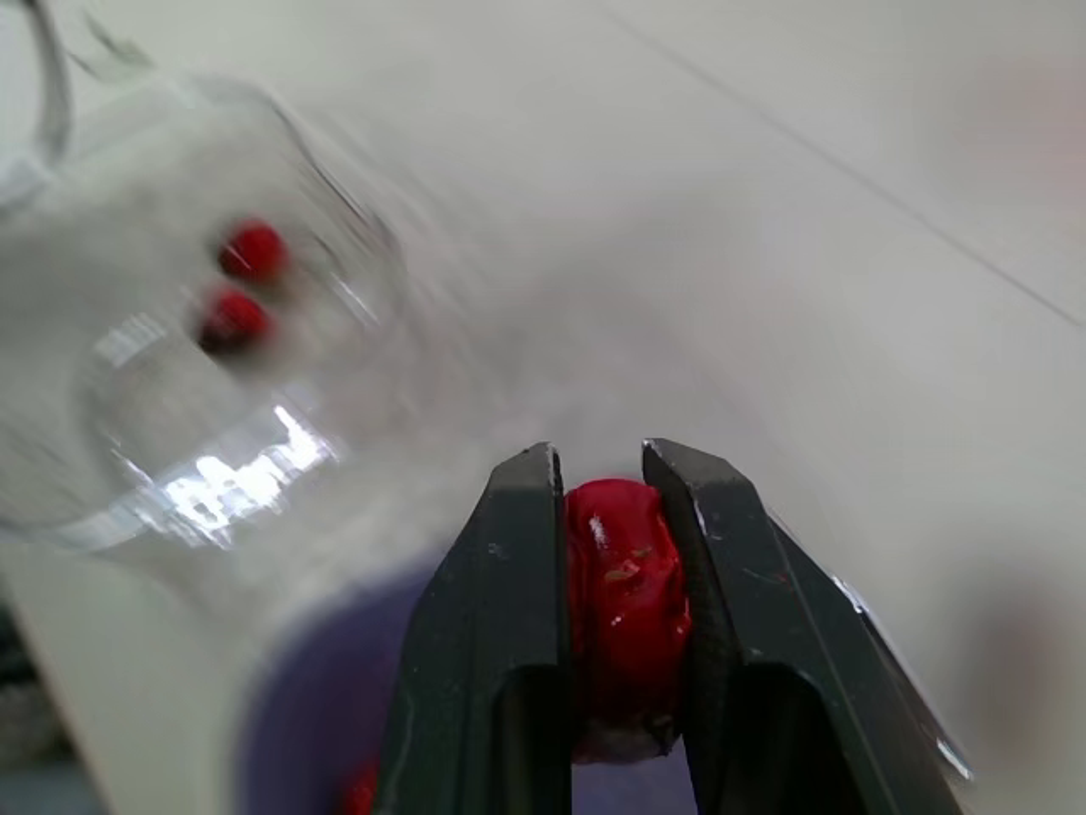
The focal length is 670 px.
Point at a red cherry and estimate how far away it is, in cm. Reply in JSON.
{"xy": [255, 253], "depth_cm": 28.9}
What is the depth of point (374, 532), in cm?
25.7
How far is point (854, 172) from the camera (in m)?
0.31
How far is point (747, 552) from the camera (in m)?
0.06
